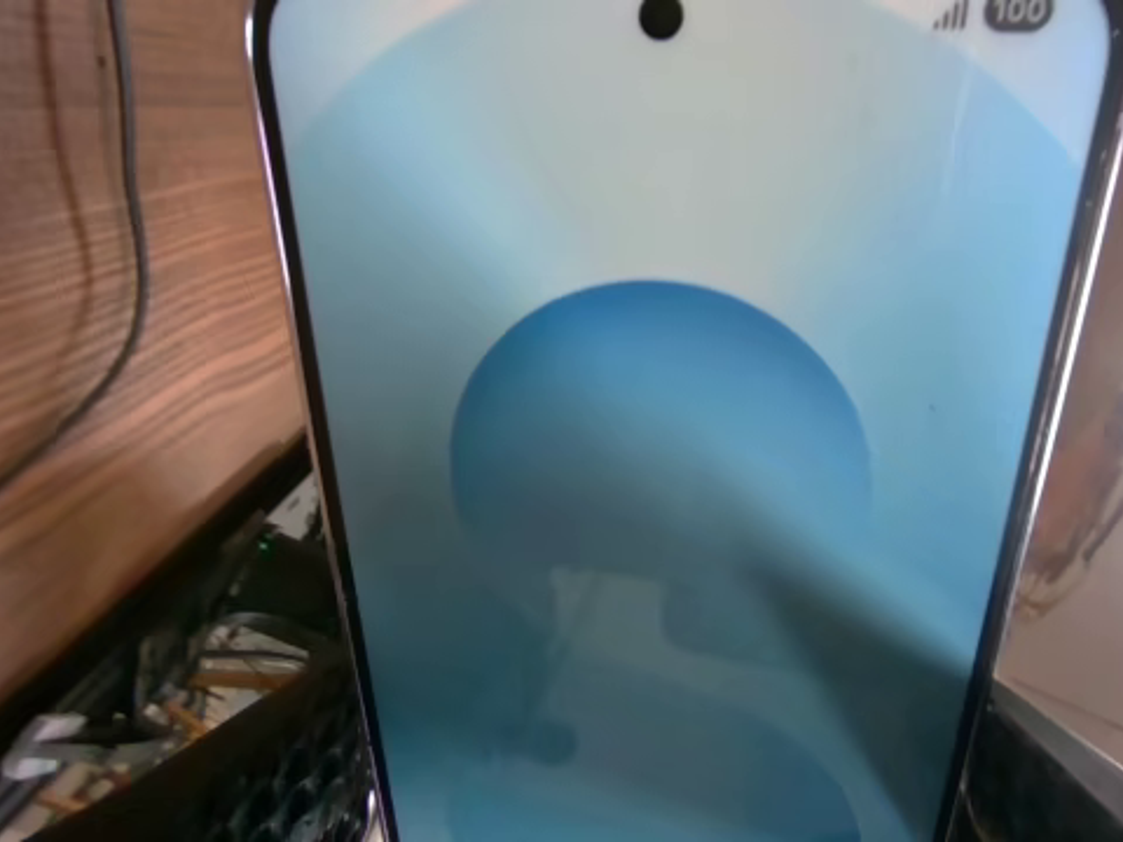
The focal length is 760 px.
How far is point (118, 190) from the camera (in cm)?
27.5
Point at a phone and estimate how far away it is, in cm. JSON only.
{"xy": [689, 230], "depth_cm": 6.3}
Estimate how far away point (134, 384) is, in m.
0.332
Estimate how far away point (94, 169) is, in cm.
25.9
